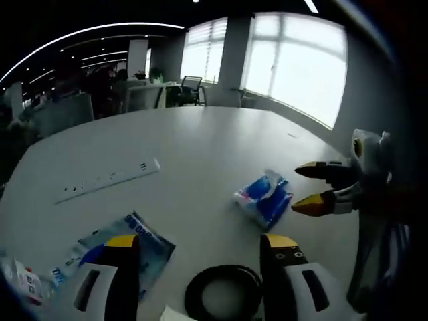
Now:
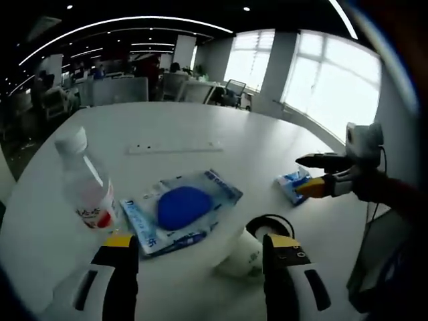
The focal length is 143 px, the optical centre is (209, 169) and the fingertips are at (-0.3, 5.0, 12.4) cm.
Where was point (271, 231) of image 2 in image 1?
[225, 285]
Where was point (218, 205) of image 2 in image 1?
[145, 265]
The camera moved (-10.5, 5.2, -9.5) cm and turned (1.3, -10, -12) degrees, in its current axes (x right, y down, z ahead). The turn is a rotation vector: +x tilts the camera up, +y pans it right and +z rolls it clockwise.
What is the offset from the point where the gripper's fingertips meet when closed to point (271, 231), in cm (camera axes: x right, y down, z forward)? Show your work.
Same point in image 1: (225, 285)
Lens distortion: too large to triangulate
Depth by eye ≈ 23.8 cm
Right of the camera ≈ 12.0 cm
Down from the camera ≈ 12.1 cm
Offset = (right, down, depth) − fingertips = (12.0, 12.1, 23.8) − (-0.3, 5.0, 12.4) = (12.3, 7.1, 11.4) cm
Between the fingers? no
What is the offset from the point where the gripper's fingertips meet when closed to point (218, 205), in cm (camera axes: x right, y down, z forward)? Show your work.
Same point in image 1: (145, 265)
Lens distortion: too large to triangulate
Depth by eye ≈ 26.1 cm
Right of the camera ≈ 1.7 cm
Down from the camera ≈ 6.8 cm
Offset = (right, down, depth) − fingertips = (1.7, 6.8, 26.1) − (-0.3, 5.0, 12.4) = (2.0, 1.8, 13.7) cm
Between the fingers? no
